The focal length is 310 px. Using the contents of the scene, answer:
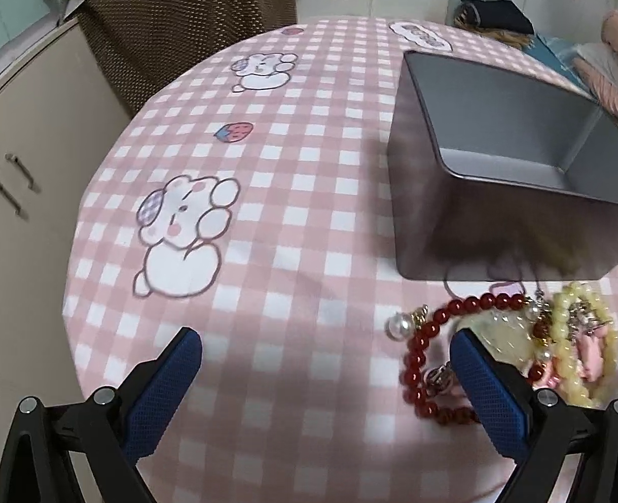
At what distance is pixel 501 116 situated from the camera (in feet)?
0.496

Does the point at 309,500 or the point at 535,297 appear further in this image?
the point at 535,297

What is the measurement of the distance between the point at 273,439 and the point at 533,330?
0.400 feet

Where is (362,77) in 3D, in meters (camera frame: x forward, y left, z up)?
(0.234, -0.044, 0.148)

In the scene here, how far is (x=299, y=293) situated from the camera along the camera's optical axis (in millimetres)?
140

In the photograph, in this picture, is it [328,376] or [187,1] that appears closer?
[328,376]

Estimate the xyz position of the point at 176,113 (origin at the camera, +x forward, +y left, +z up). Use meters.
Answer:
(0.221, 0.110, 0.111)

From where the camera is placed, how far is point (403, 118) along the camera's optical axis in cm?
13.2

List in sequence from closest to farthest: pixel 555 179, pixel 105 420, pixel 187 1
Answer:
pixel 105 420 < pixel 555 179 < pixel 187 1

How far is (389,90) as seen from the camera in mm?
222

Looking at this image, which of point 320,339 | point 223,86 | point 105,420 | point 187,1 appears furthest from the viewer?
point 187,1

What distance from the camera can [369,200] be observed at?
0.165 m

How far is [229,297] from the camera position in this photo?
140 millimetres

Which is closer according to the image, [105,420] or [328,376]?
[105,420]

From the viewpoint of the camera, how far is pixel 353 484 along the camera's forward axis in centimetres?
9.4

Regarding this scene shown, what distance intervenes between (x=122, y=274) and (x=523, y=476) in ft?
0.600

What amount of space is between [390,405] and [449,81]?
0.163 m

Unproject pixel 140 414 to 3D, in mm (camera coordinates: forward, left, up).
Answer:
(65, 45, -43)

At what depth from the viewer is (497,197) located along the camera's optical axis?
88 millimetres

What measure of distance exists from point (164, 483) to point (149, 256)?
11.4 cm

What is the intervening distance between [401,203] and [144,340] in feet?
0.451

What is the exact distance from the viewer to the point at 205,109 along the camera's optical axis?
219mm

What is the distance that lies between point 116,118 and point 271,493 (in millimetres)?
1001
